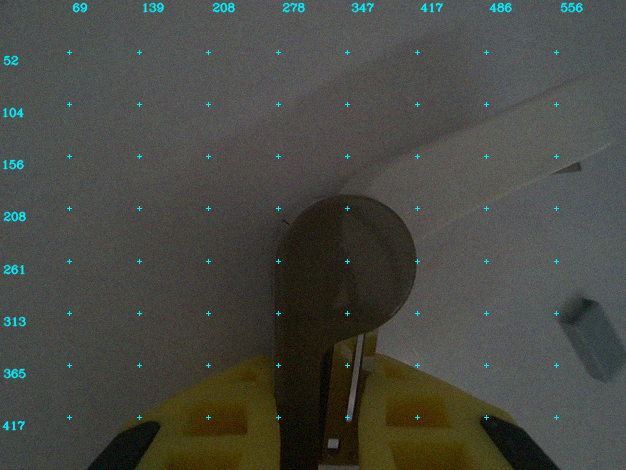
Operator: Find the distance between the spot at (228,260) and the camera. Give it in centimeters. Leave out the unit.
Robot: 9.5
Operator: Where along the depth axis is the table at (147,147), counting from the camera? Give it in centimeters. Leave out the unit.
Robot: 8.9
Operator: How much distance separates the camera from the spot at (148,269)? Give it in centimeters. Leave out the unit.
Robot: 8.9
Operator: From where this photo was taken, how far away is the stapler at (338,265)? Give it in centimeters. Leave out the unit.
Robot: 6.8
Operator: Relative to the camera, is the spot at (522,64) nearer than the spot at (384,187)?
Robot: No.
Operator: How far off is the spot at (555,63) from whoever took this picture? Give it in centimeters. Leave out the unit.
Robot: 12.3
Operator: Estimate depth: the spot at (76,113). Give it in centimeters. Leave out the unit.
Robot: 8.4
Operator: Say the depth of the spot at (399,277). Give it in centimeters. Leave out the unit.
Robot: 7.0
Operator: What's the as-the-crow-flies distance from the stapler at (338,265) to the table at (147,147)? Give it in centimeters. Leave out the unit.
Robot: 5.4
